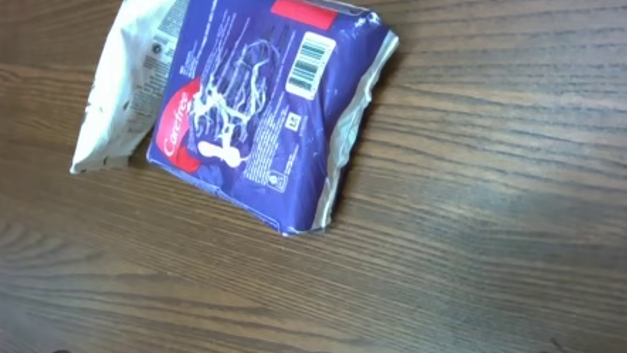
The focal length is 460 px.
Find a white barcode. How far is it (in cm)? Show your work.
Pixel: (318, 46)
Opposite edges: (298, 96), (321, 36)
Apparent size = √((321 − 298)² + (96 − 36)²) = 64 px
Actual size ≈ 3.3 cm
Distance from the camera = focal length × actual size ÷ apparent size = 460 × 3.3 ÷ 64 = 23.7 cm
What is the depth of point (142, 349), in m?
0.399
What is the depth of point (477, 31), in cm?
25.7
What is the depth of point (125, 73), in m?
0.326
